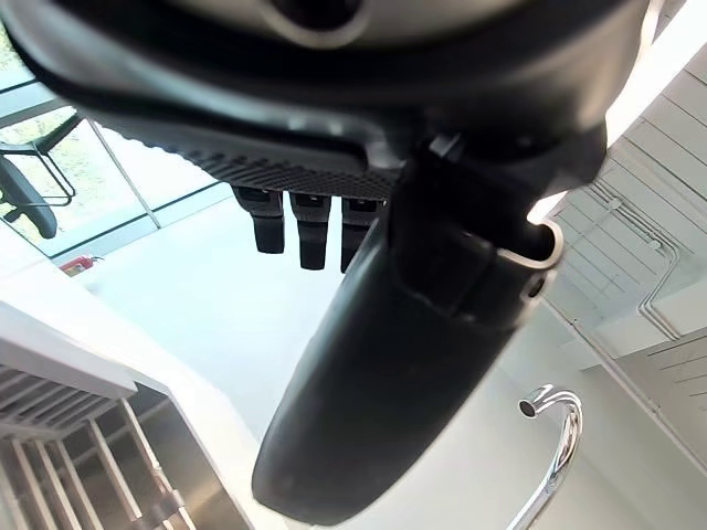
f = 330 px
**Question:** Let me know the depth of pixel (613, 282).
**Answer:** Approximately 2.142 metres

**Question:** Quick one: depth of pixel (661, 301)?
**Answer:** Approximately 1.765 metres

**Question:** Pixel (613, 282) from pixel (319, 508), distance?
**Answer:** Approximately 2.594 metres

**Question:** Who is nearer to the camera, pixel (388, 363) or pixel (351, 229)?
**Answer:** Pixel (388, 363)

**Question:** please estimate depth for pixel (408, 342)
**Answer:** Approximately 0.062 metres

**Question:** What depth does the camera see pixel (345, 479) at?
**Answer:** Approximately 0.077 metres

**Question:** Estimate the distance between the camera and pixel (319, 508).
**Answer:** Approximately 0.083 metres

